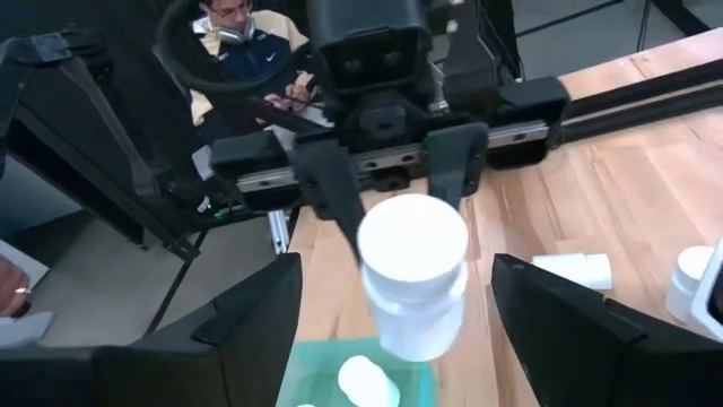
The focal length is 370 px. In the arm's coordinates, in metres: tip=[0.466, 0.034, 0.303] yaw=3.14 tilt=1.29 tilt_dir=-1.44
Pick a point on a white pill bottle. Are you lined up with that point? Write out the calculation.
White pill bottle: pixel (412, 239)
Going straight down, the gripper lands at: (411, 279)
Gap right in the image ≈ 0.003 m
Gap up in the image ≈ 0.013 m
Image right, in the arm's axes = (cos(yaw), sin(yaw)) = (cos(3.14), sin(3.14)) = (-1.000, 0.002)
Image up, in the arm's axes = (-sin(yaw), cos(yaw)) = (-0.002, -1.000)
Move = gap right * image right + gap up * image up = 0.003 * (-1.000, 0.002) + 0.013 * (-0.002, -1.000) = (-0.003, -0.013) m
Goal = tip + move = (0.466, 0.034) + (-0.003, -0.013) = (0.463, 0.021) m
Distance to move = sqrt((-0.003)^2 + (-0.013)^2) = 0.013 m
Lined up (within 0.02 m)? 0.013 < 0.02, so yes
